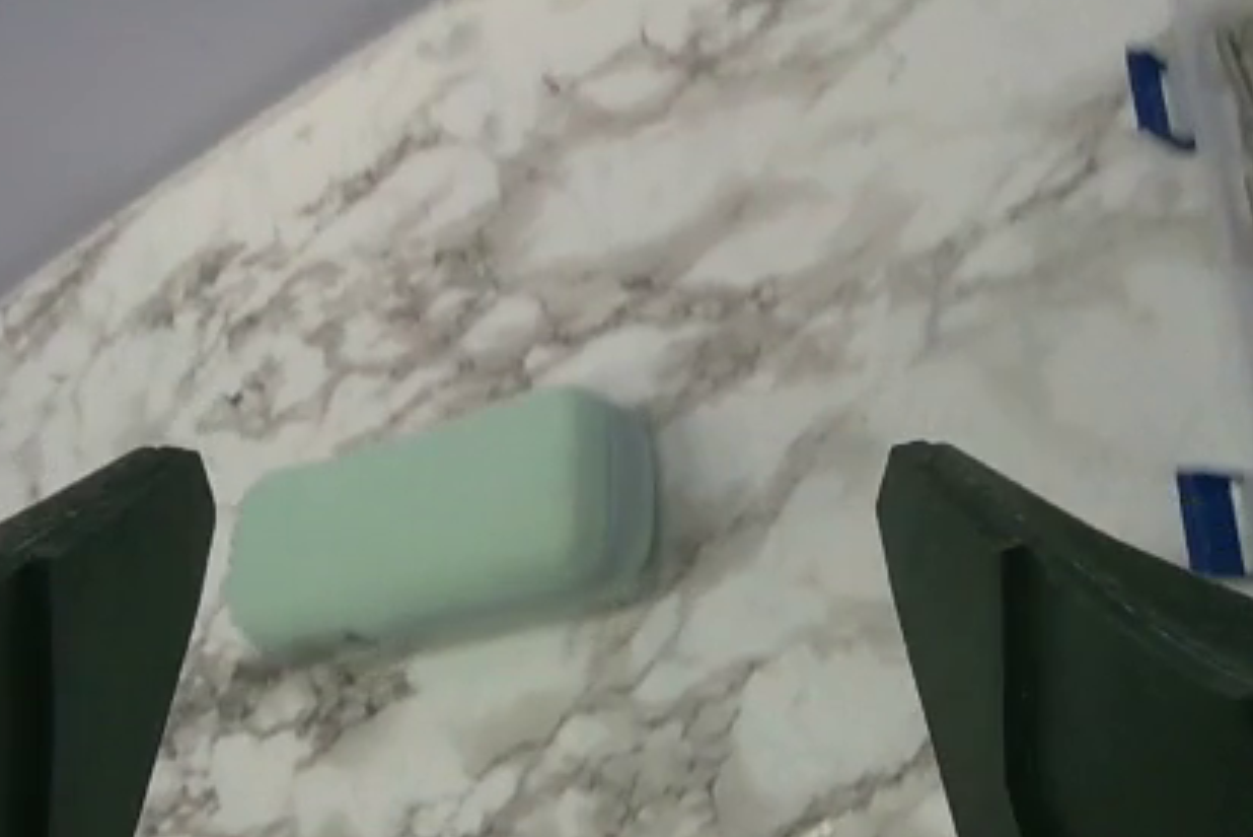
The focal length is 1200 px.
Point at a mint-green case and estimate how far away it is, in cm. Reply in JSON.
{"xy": [439, 525], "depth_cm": 40.9}
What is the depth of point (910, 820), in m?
0.336
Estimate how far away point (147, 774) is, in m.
0.129
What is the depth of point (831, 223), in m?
0.417
